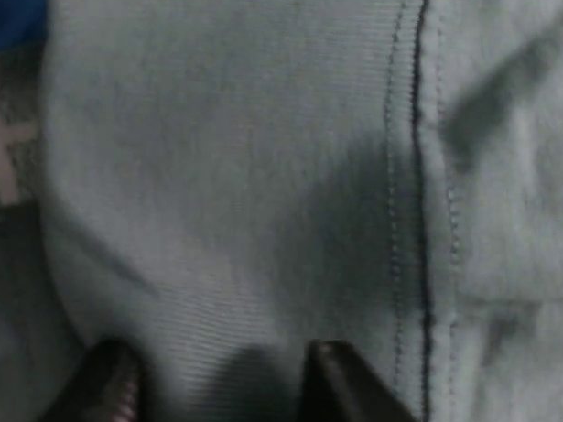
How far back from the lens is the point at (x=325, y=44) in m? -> 0.110
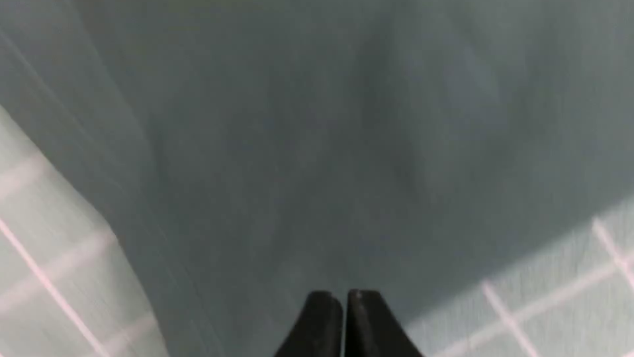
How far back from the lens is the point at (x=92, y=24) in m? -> 0.221
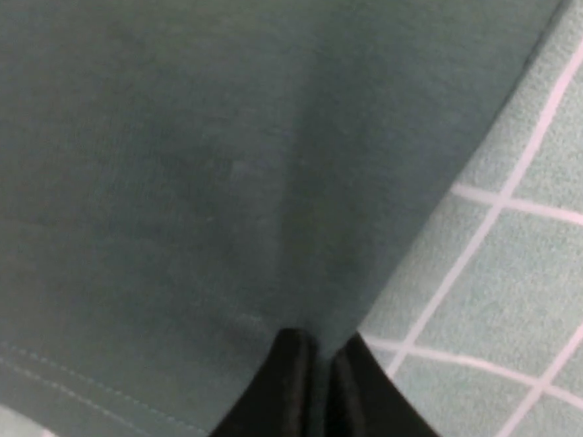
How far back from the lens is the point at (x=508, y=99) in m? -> 0.107
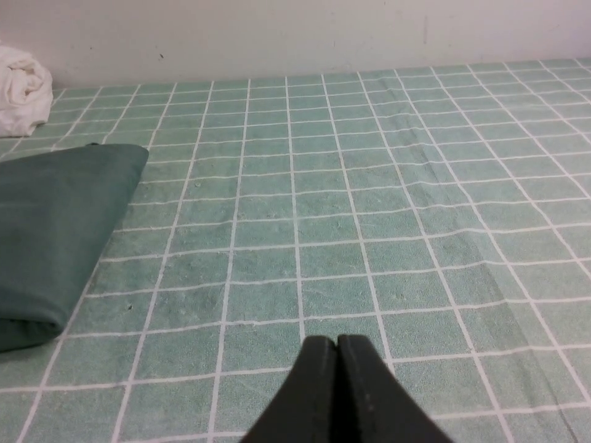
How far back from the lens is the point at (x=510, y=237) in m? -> 0.401
